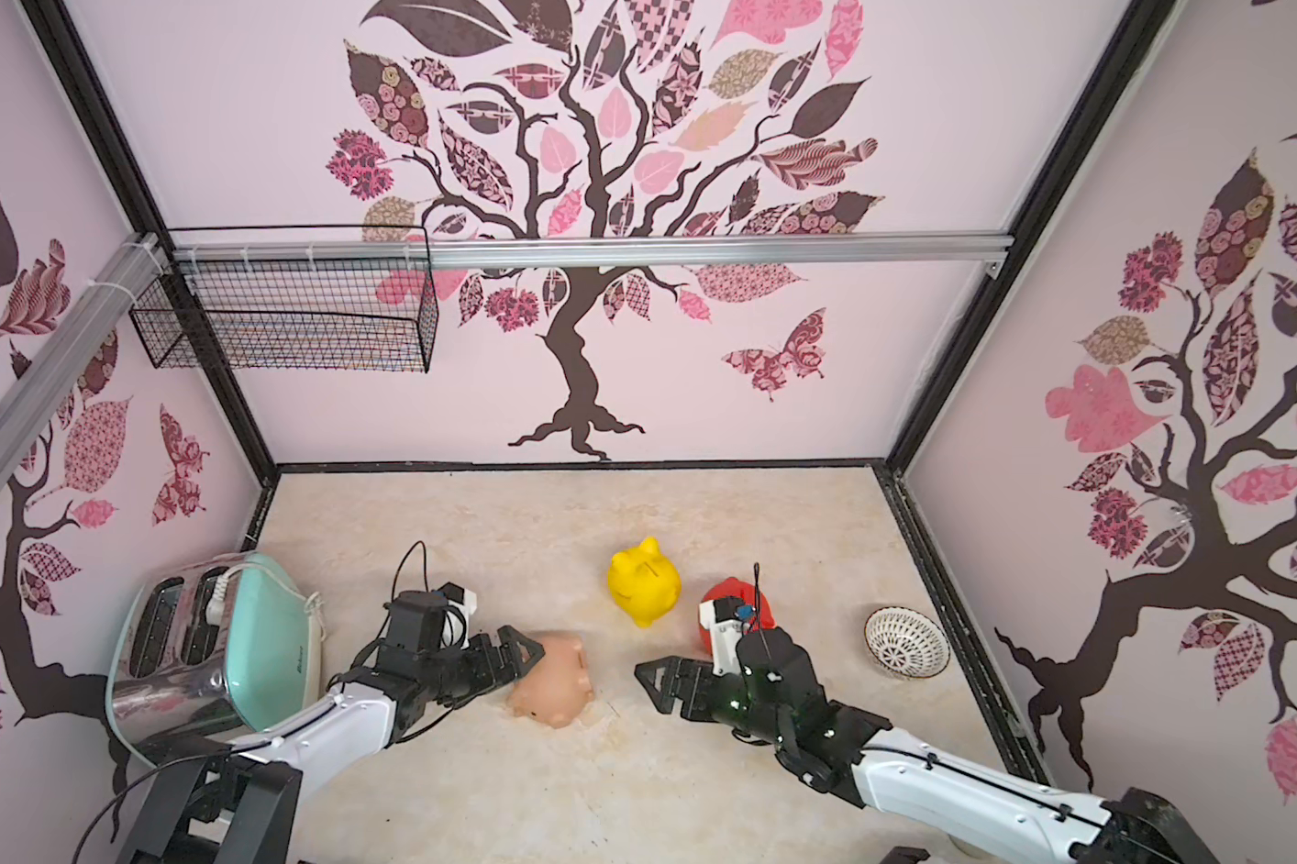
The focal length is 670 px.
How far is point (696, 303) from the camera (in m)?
1.045
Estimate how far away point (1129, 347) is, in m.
0.784
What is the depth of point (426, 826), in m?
0.839
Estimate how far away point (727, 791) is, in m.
0.863
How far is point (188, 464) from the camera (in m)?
1.028
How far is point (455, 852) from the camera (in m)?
0.817
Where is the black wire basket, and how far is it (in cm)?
(263, 317), 123.3 cm
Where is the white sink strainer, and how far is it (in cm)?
(909, 642), 97.7 cm
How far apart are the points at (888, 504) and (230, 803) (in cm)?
111.2
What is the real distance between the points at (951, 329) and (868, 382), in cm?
14.7
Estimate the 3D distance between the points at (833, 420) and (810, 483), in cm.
12.7
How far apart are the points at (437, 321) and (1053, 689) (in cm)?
101.8
